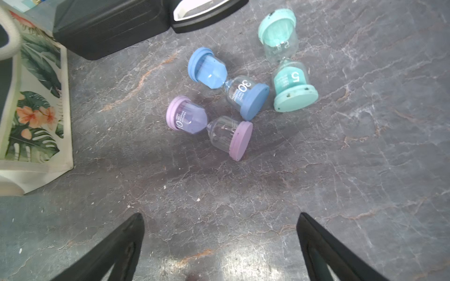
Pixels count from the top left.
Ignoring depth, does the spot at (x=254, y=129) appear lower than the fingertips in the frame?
no
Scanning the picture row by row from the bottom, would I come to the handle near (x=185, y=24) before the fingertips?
no
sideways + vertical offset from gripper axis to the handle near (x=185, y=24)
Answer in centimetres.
6.0 to the left, then 12.5 up
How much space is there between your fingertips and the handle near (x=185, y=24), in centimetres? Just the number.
27.3
